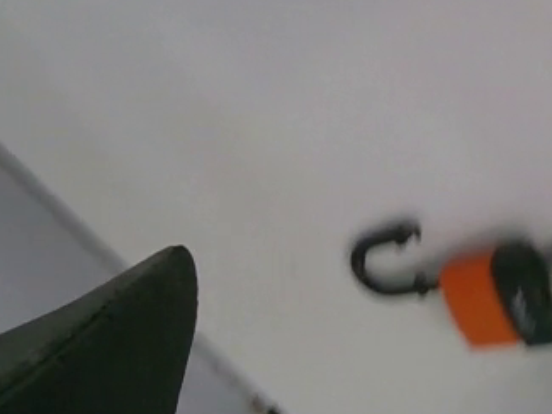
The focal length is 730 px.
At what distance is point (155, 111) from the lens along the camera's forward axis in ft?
1.105

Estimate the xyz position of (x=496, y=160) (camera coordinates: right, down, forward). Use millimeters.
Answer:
(89, -19, 283)

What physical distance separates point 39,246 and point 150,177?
0.371 feet

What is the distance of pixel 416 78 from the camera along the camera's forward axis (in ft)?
0.915

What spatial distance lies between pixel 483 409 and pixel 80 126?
0.236m

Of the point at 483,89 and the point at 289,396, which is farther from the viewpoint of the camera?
the point at 289,396

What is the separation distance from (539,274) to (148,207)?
18.8 centimetres

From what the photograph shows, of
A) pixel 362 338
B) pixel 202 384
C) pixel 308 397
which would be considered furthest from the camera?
pixel 202 384

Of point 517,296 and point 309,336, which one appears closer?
point 517,296

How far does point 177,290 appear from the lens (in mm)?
142

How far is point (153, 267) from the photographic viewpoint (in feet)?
0.440

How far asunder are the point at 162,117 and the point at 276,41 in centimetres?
7.0

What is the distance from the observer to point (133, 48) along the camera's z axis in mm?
324

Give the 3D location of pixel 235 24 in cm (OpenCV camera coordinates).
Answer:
(-1.5, -7.3, 29.8)

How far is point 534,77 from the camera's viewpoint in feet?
0.850

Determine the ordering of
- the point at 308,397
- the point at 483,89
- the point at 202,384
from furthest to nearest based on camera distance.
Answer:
1. the point at 202,384
2. the point at 308,397
3. the point at 483,89

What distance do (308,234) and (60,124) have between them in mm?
127

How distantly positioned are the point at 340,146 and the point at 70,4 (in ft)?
0.420

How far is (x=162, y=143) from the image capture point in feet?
1.134

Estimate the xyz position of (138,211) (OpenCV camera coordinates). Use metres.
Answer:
(-0.064, 0.001, 0.374)

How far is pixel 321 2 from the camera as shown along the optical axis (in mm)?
279

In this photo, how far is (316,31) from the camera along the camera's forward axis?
0.286m
